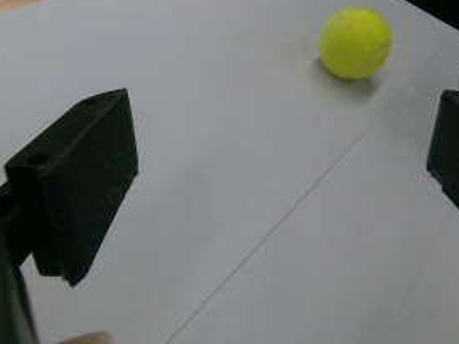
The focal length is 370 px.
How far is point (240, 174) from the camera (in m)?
0.266
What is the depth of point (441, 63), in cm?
43.5
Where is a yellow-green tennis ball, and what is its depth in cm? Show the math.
Location: (355, 39)
Edges: (319, 43), (390, 43)
Span in the image = 390 - 319 = 71 px
Physical span ~ 6.3 cm
Depth = focal length * physical span / span in the image = 370 * 6.3 / 71 = 32.8 cm
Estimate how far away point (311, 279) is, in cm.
22.9
